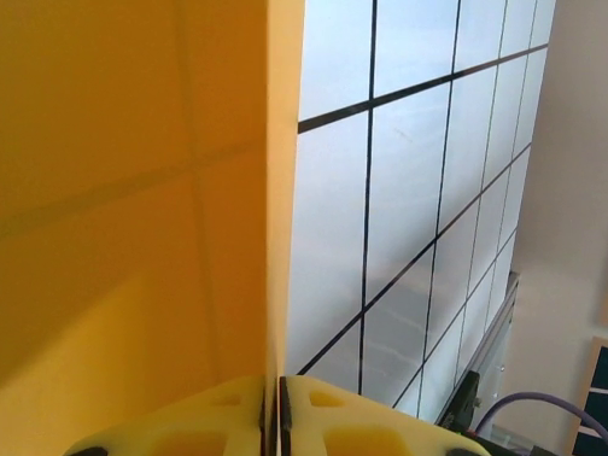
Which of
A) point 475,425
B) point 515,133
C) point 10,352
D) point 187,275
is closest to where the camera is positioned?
point 10,352

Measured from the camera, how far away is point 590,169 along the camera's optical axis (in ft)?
1.883

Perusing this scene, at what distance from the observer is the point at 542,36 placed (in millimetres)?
464

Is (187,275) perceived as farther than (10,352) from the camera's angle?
Yes

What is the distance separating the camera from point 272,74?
5.38 inches

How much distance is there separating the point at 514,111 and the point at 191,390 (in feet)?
1.288

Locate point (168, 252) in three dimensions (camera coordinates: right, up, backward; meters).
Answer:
(-0.035, -0.006, -0.120)

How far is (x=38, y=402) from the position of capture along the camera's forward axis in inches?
3.85

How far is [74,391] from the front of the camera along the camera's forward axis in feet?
0.343

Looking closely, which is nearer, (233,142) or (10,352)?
(10,352)

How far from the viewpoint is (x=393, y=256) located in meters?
0.257

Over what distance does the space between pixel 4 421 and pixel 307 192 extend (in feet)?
0.369

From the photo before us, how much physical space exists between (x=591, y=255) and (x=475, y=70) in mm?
412

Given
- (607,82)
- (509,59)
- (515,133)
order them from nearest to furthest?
1. (509,59)
2. (515,133)
3. (607,82)

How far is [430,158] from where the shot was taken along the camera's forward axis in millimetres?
271

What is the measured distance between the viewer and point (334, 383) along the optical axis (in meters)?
0.228

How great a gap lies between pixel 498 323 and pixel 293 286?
0.511 meters

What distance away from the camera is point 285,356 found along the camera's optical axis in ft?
0.593

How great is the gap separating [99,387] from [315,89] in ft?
0.366

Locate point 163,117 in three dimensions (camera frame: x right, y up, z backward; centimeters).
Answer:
(-3.3, 2.6, -10.9)

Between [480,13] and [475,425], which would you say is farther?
[475,425]

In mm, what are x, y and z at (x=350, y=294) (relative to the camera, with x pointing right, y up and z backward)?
(21, -31, -221)
